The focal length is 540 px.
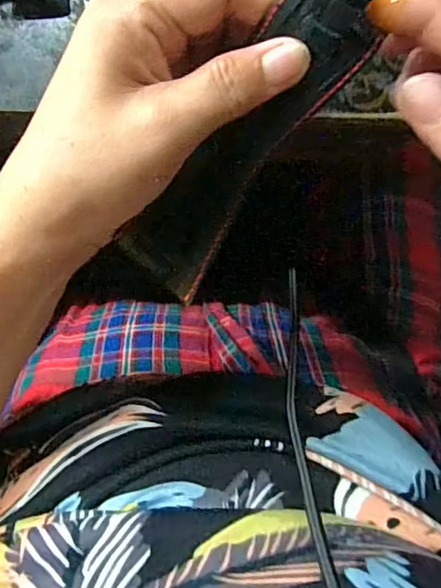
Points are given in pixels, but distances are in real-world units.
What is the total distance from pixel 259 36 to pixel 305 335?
0.21 m

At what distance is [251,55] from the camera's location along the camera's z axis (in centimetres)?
17.5

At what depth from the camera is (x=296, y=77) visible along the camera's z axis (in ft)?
0.59

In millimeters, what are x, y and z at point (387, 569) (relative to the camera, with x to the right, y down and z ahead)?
(58, 100, 230)

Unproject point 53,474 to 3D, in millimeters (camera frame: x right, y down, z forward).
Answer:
(-86, 89, 269)

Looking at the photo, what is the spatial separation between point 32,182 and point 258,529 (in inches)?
6.74

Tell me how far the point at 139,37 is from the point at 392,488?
0.24 meters

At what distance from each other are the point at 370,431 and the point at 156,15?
0.754 feet

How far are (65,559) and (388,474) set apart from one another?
16.2cm

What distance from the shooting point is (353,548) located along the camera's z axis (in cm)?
23.8

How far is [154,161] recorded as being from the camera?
169 millimetres

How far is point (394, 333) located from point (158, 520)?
0.27 m

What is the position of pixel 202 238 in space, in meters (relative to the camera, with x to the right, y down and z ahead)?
(-0.009, -0.023, 0.215)

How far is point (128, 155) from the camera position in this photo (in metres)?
0.17

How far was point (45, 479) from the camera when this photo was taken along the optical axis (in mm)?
270

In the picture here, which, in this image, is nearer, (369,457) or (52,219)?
(52,219)

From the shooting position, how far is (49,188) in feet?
0.55

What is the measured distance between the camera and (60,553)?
21.6 cm

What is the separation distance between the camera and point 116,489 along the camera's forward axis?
0.870 ft
